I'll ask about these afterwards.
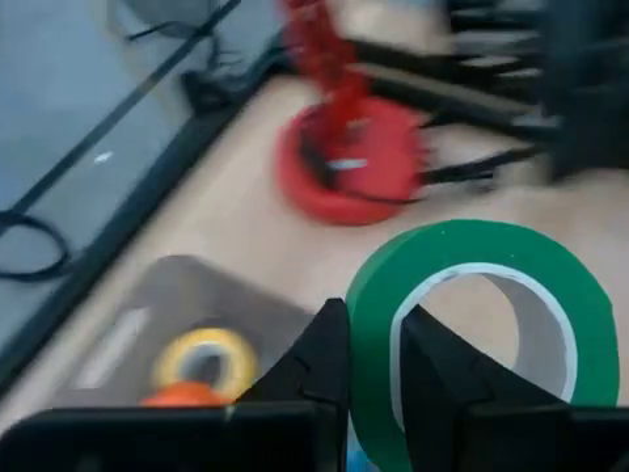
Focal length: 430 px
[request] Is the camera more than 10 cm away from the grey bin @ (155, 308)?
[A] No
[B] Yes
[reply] [B]
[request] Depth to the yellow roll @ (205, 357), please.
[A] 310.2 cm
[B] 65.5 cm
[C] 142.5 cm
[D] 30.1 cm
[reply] [D]
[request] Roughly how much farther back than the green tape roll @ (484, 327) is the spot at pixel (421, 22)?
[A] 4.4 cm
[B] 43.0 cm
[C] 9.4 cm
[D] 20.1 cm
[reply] [D]
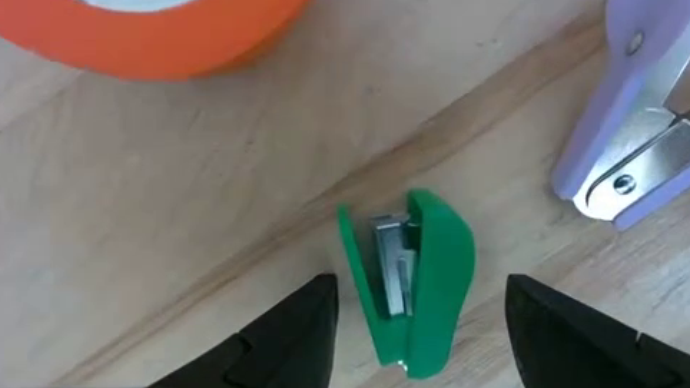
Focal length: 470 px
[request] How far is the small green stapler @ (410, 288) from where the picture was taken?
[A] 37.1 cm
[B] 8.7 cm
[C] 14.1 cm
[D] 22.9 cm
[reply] [B]
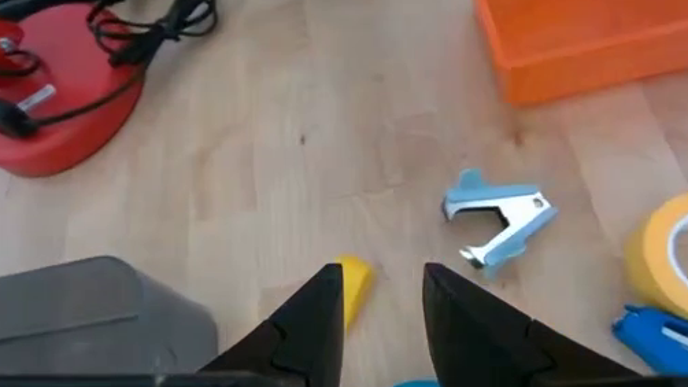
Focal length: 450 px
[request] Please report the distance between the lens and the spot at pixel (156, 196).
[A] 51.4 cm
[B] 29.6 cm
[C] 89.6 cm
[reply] [B]
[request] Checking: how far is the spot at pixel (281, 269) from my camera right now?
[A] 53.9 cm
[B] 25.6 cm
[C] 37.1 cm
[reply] [B]
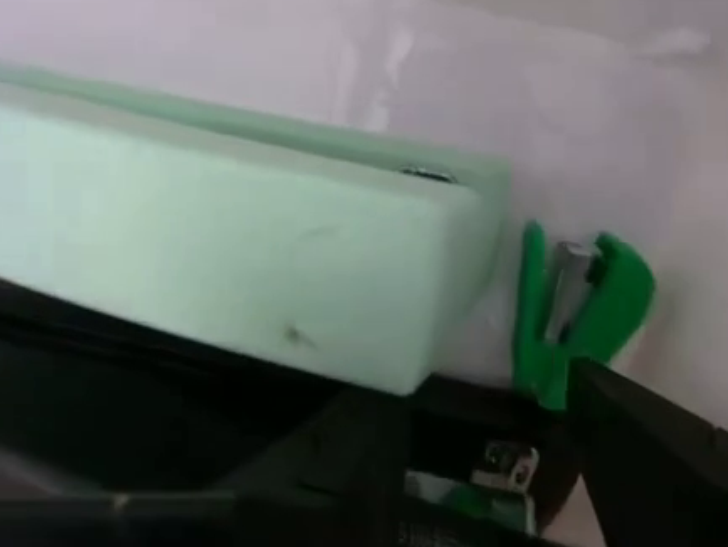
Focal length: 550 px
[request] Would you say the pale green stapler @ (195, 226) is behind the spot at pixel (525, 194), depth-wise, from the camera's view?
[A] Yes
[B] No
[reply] [B]
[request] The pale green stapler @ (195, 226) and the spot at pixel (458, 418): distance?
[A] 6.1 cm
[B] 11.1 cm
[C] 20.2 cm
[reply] [A]
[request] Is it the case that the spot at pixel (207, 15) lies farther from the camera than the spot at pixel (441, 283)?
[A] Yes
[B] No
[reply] [A]
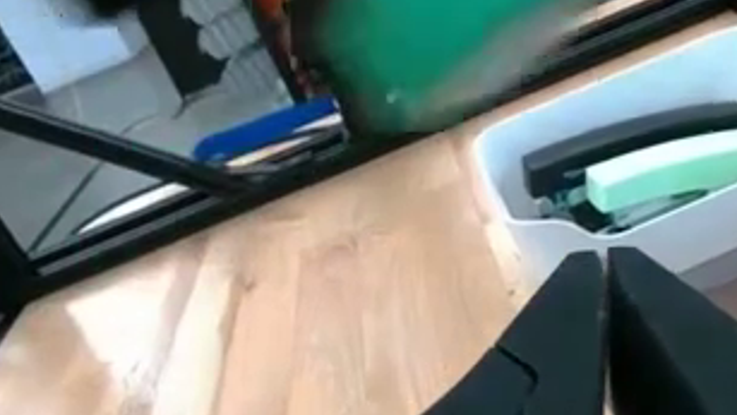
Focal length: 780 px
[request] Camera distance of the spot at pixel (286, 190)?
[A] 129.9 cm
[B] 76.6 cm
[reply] [B]
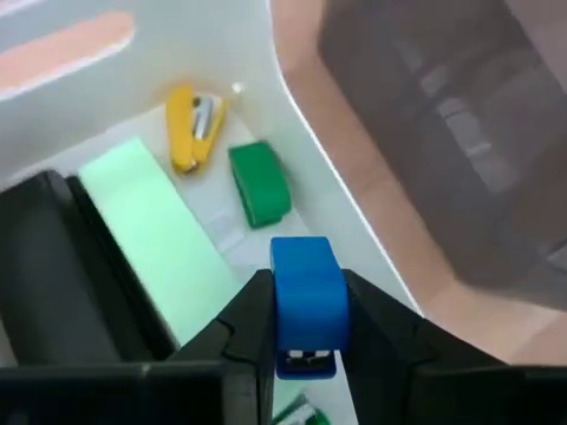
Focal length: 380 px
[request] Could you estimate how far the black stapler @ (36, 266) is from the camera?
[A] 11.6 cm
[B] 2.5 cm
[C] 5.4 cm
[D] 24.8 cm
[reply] [A]
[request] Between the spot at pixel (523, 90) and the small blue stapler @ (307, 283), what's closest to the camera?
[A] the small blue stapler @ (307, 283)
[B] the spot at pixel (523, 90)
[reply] [A]
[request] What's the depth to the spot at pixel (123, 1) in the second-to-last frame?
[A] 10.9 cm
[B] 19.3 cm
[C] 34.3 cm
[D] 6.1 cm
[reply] [B]
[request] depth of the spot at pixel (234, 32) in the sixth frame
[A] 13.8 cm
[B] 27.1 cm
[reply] [A]
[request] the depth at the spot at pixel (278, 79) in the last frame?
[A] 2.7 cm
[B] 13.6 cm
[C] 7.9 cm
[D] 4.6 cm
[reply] [B]
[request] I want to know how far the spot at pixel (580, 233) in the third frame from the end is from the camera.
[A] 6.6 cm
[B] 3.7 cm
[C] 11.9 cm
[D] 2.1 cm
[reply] [C]
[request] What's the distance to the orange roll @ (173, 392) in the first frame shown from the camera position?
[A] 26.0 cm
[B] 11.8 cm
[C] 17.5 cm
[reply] [A]
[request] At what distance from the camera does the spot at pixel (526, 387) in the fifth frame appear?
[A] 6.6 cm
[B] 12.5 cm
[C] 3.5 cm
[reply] [A]
